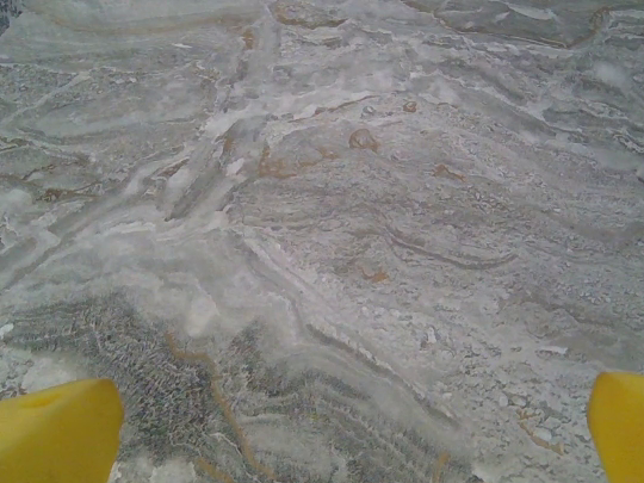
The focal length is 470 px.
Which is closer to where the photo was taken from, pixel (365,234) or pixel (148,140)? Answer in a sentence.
Comparing how far pixel (365,234) and pixel (148,140) are from the camera, the nearer is pixel (365,234).
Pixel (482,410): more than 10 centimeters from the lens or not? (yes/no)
Yes
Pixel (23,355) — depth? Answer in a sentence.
The camera sees pixel (23,355) at a depth of 17 centimeters.
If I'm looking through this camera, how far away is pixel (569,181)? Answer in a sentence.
Pixel (569,181) sits 20 centimeters from the camera.
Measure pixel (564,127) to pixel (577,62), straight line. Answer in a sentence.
As the crow flies, pixel (564,127) to pixel (577,62) is 6 centimeters.
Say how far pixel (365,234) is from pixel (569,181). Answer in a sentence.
From pixel (365,234) to pixel (569,181) it is 9 centimeters.
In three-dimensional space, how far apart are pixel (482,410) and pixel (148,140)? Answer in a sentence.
As the crow flies, pixel (482,410) to pixel (148,140) is 19 centimeters.
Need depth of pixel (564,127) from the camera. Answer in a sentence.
The camera sees pixel (564,127) at a depth of 22 centimeters.
